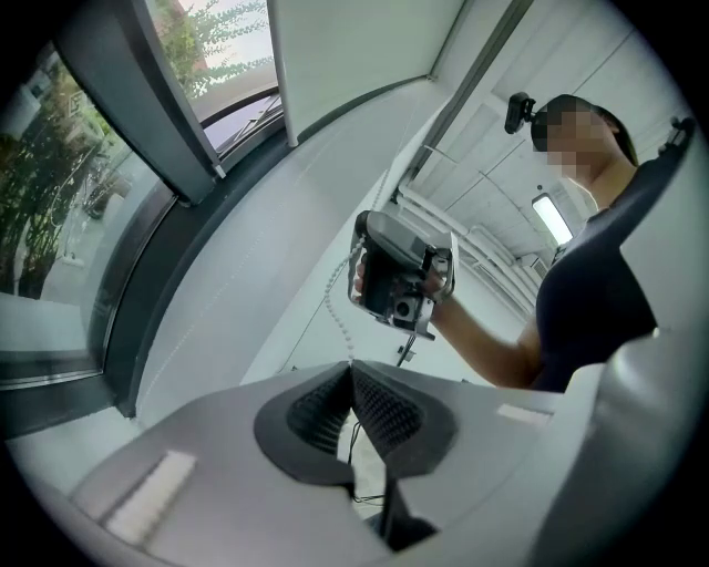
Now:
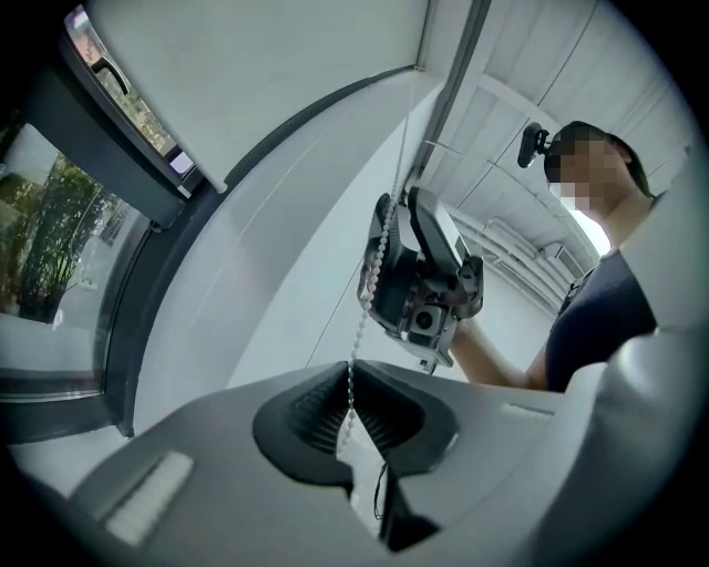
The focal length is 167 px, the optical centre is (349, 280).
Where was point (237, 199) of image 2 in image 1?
[268, 186]
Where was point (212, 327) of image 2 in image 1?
[246, 298]
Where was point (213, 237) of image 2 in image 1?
[245, 218]
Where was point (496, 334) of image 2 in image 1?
hidden
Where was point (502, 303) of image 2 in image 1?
[477, 301]
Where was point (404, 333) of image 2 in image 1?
moved
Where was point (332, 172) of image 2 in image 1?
[356, 176]
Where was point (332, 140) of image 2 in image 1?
[355, 145]
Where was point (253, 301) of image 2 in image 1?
[289, 277]
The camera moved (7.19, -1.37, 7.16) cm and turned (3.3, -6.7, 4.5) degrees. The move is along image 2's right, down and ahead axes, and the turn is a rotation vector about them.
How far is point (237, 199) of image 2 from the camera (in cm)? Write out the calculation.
In image 1: (268, 186)
Lens distortion: too large to triangulate
Depth by eye ≈ 28.1 cm
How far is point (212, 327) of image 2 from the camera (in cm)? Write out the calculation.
In image 1: (246, 298)
Lens distortion: too large to triangulate
Depth by eye ≈ 22.2 cm
